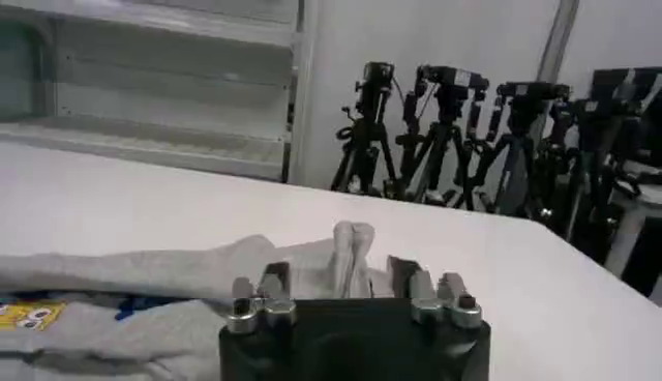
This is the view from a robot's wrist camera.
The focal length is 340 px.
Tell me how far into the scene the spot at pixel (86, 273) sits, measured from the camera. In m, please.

Close to 0.264 meters.

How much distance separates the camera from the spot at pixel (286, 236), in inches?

16.5 inches, roughly.

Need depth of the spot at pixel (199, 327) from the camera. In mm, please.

240 millimeters, roughly.

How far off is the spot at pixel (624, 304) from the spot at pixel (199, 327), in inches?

Estimated: 17.0 inches.

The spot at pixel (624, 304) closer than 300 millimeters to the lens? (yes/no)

No.

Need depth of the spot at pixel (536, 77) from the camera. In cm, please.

The depth is 155.9 centimeters.

